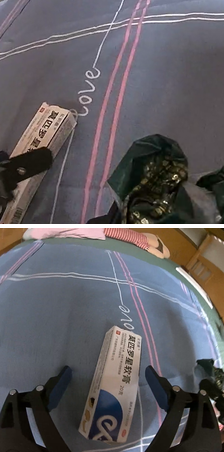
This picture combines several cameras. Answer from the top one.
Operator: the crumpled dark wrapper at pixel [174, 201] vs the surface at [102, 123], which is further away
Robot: The surface at [102, 123] is further away.
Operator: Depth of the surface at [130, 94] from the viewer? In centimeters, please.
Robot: 23.5 cm.
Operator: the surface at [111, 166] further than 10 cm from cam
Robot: Yes
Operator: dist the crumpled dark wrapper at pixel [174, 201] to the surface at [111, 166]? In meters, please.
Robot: I'd say 0.116 m.
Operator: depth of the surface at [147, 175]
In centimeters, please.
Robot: The camera is 9.4 cm from the surface at [147, 175].
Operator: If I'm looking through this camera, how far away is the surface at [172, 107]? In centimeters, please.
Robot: Around 20.8 cm.
